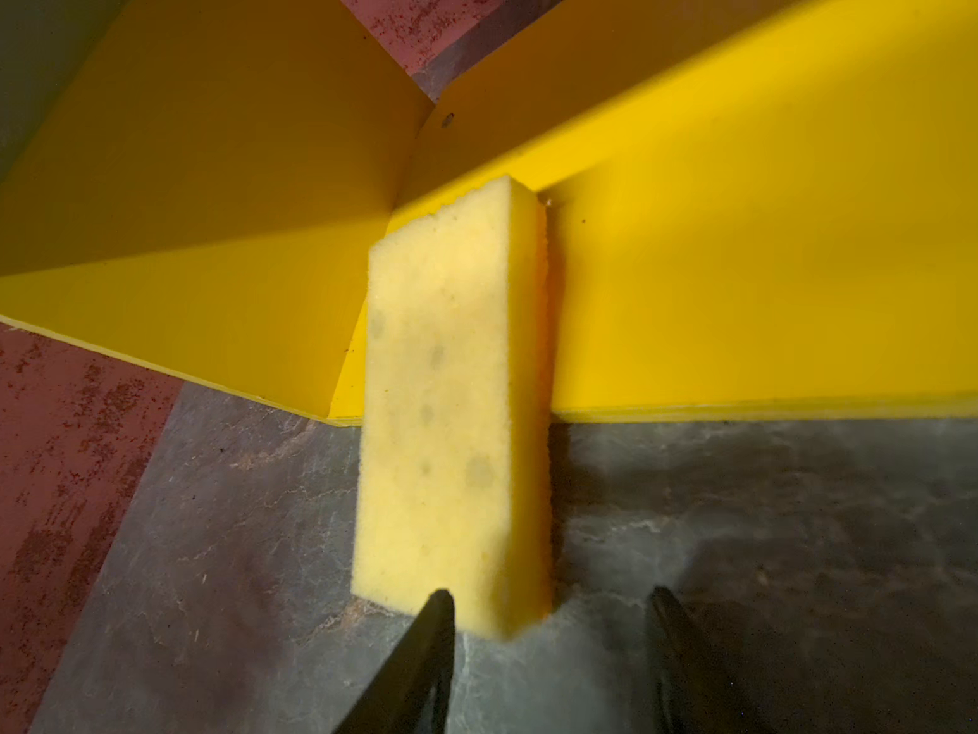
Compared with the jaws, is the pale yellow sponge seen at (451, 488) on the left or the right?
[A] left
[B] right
A
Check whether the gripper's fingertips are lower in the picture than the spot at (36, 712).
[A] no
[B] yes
A
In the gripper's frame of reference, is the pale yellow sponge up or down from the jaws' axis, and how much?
0.7 centimetres up
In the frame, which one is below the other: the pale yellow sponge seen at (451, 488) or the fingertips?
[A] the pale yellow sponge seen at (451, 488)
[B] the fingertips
B
